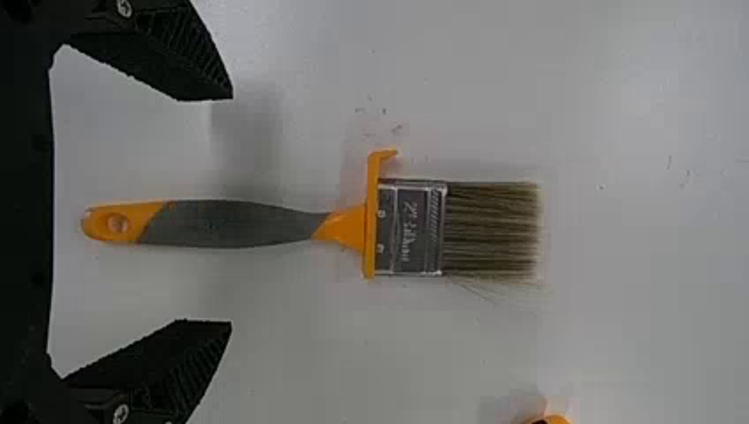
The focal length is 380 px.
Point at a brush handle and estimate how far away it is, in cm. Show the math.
Pixel: (219, 225)
Endpoints: (83, 224), (320, 224)
Size in the image = 320 - 83 = 237 px
Physical size ≈ 11.3 cm
Depth = focal length * physical size / size in the image = 380 * 11.3 / 237 = 18.1 cm
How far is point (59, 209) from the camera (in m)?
0.191
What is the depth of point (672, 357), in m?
0.226
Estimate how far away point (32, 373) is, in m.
0.101
